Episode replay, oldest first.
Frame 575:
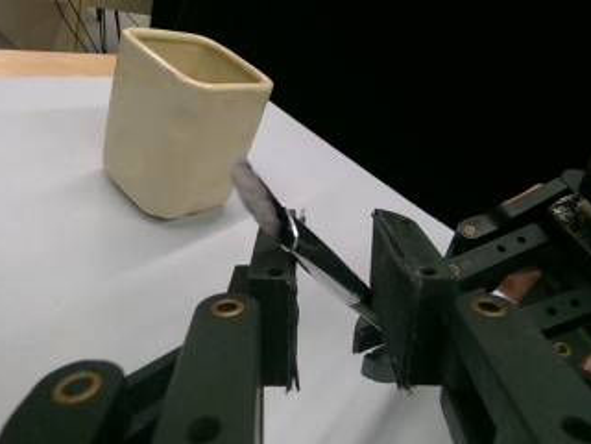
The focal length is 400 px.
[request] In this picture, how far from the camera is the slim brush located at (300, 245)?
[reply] 9.0 cm
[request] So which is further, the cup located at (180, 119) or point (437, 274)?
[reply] the cup located at (180, 119)
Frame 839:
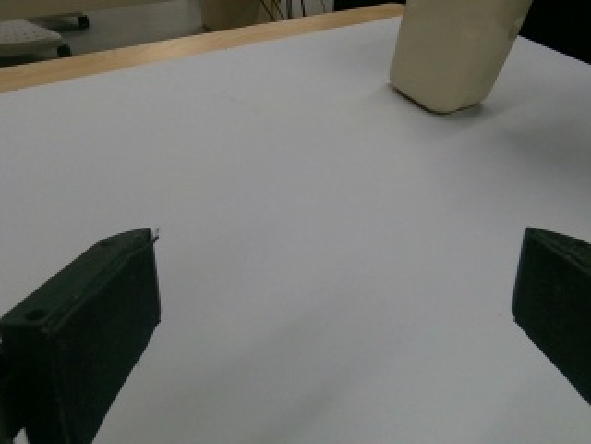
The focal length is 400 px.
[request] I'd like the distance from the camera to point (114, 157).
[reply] 28.1 cm
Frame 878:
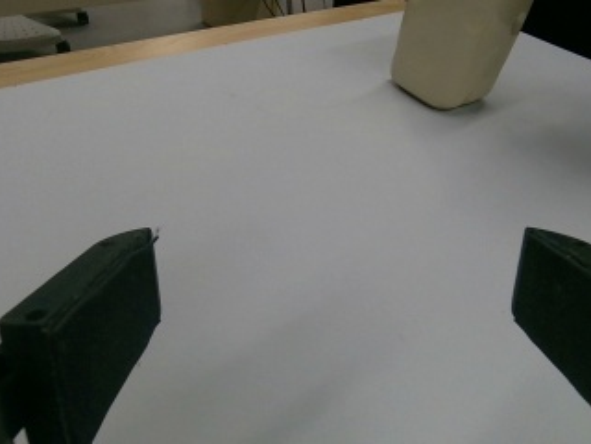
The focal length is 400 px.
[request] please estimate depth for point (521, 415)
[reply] 17.9 cm
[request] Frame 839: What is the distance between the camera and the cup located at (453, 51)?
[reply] 32.3 cm
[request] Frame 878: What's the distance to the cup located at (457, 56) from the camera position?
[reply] 32.5 cm
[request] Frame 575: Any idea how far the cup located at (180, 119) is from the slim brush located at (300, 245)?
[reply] 17.0 cm
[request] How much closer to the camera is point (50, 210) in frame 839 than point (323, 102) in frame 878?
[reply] 11.8 cm
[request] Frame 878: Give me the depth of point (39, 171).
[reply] 25.9 cm
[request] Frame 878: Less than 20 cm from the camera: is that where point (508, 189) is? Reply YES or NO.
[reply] NO
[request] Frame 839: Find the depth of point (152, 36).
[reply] 186.8 cm
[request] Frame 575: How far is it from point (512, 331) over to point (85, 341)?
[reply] 19.6 cm
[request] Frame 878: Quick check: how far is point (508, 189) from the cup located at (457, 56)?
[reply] 11.8 cm
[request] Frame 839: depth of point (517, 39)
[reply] 55.2 cm
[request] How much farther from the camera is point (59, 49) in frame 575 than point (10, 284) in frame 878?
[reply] 125.7 cm
